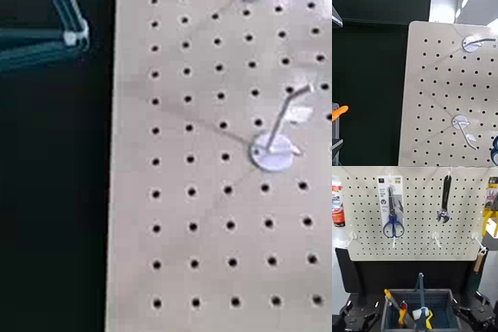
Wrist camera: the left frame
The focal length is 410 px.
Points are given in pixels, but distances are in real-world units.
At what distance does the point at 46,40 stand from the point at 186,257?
0.630ft

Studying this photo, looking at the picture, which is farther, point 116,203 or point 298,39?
point 298,39

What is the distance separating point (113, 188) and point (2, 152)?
0.127m

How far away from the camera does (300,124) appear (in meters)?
0.344

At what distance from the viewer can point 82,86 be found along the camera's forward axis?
0.411 m

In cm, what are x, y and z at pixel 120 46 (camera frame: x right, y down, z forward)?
(-4.4, -11.4, 39.9)

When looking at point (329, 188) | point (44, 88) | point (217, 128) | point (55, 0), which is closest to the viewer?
point (55, 0)

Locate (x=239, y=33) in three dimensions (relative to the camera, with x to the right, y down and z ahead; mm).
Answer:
(67, -121, 387)

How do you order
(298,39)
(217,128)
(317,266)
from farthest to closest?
(298,39) > (217,128) > (317,266)

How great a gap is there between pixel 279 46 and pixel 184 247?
19.9 cm

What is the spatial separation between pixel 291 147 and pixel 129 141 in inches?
5.26

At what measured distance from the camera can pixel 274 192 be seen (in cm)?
32.5

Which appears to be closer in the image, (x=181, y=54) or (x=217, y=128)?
(x=217, y=128)

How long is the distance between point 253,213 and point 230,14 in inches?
7.68

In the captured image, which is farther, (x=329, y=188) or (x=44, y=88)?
(x=44, y=88)

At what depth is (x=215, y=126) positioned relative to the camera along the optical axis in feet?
1.159

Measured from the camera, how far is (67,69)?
0.421 metres

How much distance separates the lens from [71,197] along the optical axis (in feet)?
1.198

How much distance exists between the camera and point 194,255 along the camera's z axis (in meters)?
0.313

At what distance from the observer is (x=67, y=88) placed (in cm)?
41.1

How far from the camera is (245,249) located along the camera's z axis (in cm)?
31.0

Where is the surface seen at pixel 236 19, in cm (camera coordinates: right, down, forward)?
(6.5, -13.6, 39.3)

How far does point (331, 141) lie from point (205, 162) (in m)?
0.101
